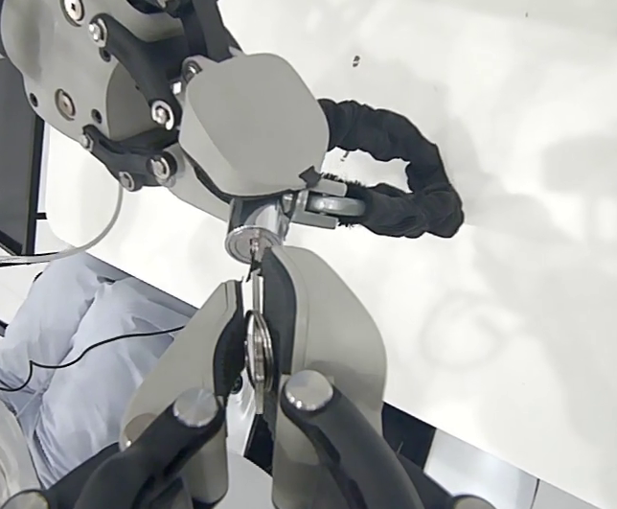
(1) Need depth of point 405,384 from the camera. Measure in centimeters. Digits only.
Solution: 43
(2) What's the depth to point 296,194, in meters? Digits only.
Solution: 0.16
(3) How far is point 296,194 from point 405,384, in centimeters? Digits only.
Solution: 32
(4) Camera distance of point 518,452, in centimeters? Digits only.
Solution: 39
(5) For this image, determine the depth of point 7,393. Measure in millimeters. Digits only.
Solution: 840
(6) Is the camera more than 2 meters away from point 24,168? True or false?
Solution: False
